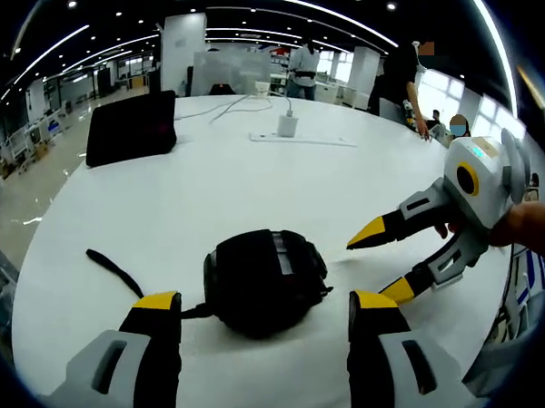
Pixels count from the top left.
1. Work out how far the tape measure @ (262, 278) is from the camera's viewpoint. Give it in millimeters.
101 mm
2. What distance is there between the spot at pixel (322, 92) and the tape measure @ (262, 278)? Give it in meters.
3.685 m
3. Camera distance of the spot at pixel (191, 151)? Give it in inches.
14.2 in
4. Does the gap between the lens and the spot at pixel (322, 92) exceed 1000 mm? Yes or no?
yes
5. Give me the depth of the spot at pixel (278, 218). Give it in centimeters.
25.2 cm
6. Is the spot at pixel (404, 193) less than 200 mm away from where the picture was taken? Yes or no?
no
